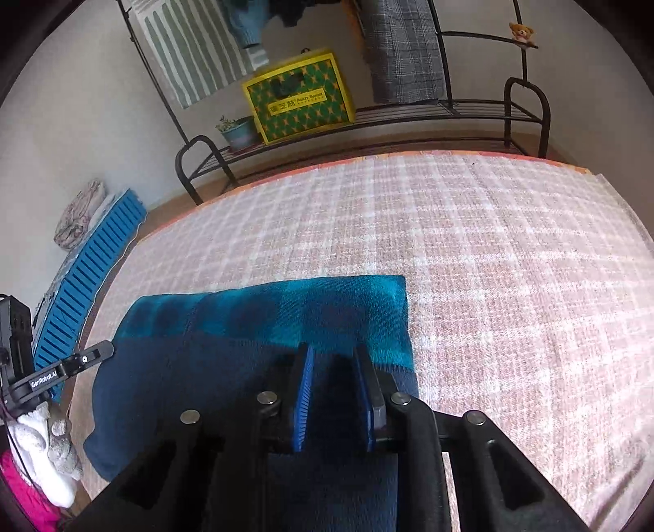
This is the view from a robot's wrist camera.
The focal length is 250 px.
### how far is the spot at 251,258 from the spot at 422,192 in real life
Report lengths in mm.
about 224 millimetres

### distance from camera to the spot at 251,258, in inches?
about 11.6 inches

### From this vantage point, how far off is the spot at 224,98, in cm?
about 95.7 centimetres

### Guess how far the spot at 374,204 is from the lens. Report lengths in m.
about 0.288 metres

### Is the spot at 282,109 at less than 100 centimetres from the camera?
yes

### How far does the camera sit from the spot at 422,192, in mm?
about 281 millimetres

